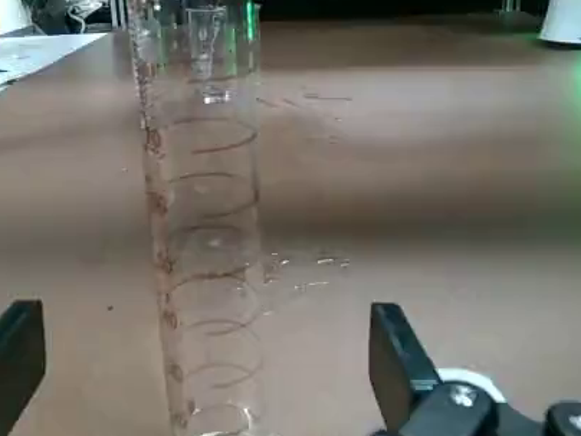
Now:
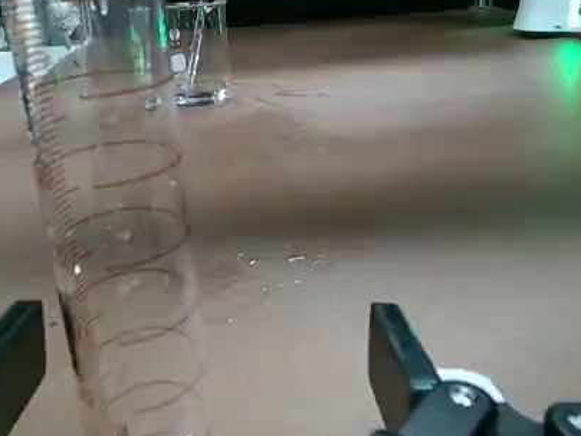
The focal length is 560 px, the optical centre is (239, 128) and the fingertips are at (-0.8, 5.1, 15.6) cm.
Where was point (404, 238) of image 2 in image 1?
[423, 244]
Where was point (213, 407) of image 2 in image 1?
[267, 389]
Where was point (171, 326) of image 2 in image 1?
[241, 322]
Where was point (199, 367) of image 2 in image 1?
[260, 355]
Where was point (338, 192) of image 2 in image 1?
[363, 197]
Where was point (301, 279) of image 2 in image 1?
[328, 280]
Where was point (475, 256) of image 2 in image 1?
[487, 265]
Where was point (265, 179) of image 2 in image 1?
[294, 182]
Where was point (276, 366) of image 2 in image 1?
[305, 357]
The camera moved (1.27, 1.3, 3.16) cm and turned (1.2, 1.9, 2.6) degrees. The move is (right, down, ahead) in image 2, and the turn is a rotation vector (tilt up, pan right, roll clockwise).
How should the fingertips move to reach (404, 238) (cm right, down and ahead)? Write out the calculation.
Same point in image 1: (423, 244)
Lens distortion: small, but the parallax is too slight for a reliable depth
Depth by eye ~ 31.4 cm
Right of the camera = (x - centre x) * depth / focal length = (404 - 239) * 31.4 / 560 = 9.3 cm
Down from the camera = (y - centre y) * depth / focal length = (238 - 128) * 31.4 / 560 = 6.2 cm
From the fingertips = (right, down, depth) - fingertips = (9.3, 6.2, 31.4) - (-0.8, 5.1, 15.6) = (10.1, 1.1, 15.8) cm
Between the fingers? no
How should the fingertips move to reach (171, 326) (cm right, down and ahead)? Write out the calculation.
Same point in image 1: (241, 322)
Lens distortion: small
Corrected for the turn = (241, 322) rotated by (-1.2, -1.9, -2.6) degrees = (232, 335)
Disparity in x = 232 - 171 = 61 px
Pixels from centre = 232 - 239 = -7 px
Depth = (focal length * move right - pixels from centre * move ahead) / disparity = (560 * 1.27 - (-7) * 3.16) / 61 = (711.2 - (-22.12)) / 61 = 733.32 / 61 = 12.0 cm
Right of the camera = (x - centre x) * depth / focal length = (171 - 239) * 12.0 / 560 = -1.5 cm
Down from the camera = (y - centre y) * depth / focal length = (326 - 128) * 12.0 / 560 = 4.2 cm
From the fingertips = (right, down, depth) - fingertips = (-1.5, 4.2, 12.0) - (-0.8, 5.1, 15.6) = (-0.7, -0.9, -3.6) cm
Between the fingers? maybe
